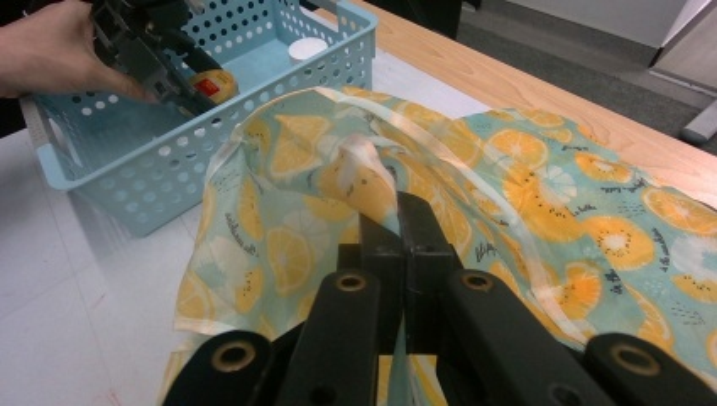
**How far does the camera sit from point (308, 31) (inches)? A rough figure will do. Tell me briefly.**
Point (308, 31) appears at a camera distance of 17 inches.

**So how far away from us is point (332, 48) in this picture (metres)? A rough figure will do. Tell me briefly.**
The z-distance from the camera to point (332, 48) is 0.32 metres.

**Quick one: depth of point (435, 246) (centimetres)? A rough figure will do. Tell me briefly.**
In this image, the depth of point (435, 246) is roughly 8 centimetres.

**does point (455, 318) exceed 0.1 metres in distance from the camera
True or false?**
False.

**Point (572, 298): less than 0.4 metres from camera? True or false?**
True.

